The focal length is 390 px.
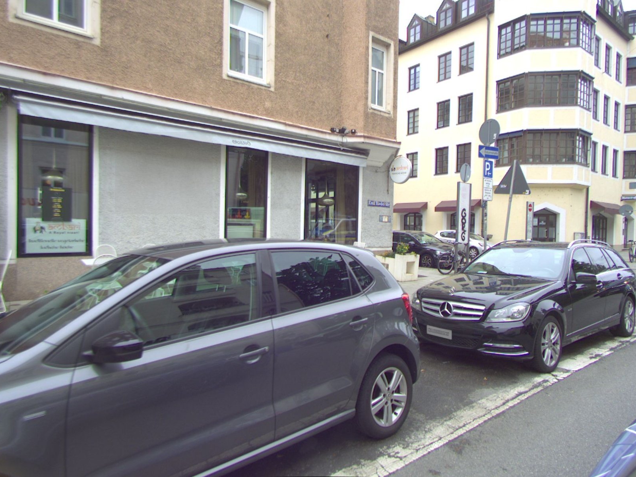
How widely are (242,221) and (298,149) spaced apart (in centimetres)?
223

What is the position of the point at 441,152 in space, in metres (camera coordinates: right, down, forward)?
(8.81, -5.91, 28.00)

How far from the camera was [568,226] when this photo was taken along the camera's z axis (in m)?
22.6

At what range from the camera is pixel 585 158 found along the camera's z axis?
22805 mm

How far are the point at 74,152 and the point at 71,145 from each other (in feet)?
0.42

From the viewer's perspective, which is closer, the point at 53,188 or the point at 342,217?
the point at 53,188

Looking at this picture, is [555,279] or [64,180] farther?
[64,180]

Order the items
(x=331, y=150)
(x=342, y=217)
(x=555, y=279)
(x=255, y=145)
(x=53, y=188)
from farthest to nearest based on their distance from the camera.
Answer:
1. (x=342, y=217)
2. (x=331, y=150)
3. (x=255, y=145)
4. (x=53, y=188)
5. (x=555, y=279)

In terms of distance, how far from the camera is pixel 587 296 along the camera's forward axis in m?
4.97

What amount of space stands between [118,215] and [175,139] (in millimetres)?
1930

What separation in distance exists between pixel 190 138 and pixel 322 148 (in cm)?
354

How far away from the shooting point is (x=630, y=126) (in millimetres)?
27936

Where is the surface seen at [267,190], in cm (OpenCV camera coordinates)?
(-125, -113, 978)

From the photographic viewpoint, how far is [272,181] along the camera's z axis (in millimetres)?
9900

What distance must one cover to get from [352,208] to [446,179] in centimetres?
1735

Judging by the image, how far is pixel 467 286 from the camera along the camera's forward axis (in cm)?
475

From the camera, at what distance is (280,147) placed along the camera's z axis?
965cm

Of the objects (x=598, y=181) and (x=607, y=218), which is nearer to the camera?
(x=598, y=181)

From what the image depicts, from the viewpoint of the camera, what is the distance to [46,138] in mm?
10002

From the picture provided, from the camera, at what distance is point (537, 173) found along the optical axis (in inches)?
884

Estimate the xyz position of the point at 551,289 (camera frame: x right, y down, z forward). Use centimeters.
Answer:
(276, 57, 463)

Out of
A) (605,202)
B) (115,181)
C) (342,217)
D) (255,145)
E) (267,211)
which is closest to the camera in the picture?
(115,181)

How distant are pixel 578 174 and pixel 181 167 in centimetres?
2239
